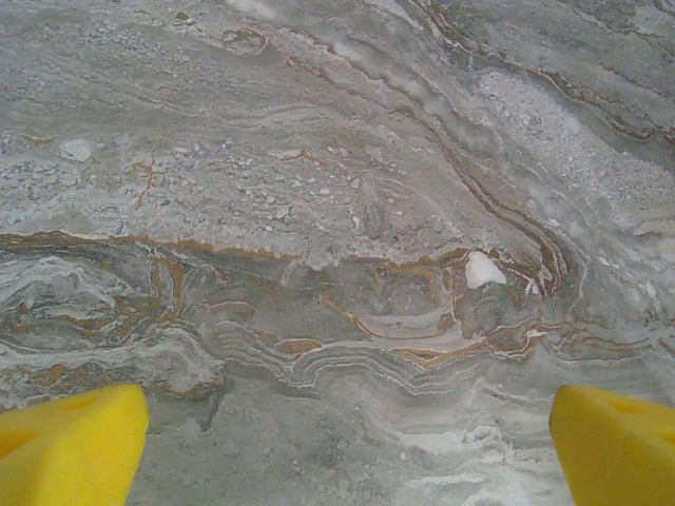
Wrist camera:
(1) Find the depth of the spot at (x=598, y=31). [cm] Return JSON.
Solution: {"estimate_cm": 29.5}
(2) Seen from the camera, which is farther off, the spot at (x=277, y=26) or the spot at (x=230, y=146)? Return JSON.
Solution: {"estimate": "spot at (x=277, y=26)"}
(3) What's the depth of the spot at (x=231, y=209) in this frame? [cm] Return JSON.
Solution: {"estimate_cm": 17.0}
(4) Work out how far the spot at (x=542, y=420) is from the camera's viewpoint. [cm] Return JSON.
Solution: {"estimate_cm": 17.7}
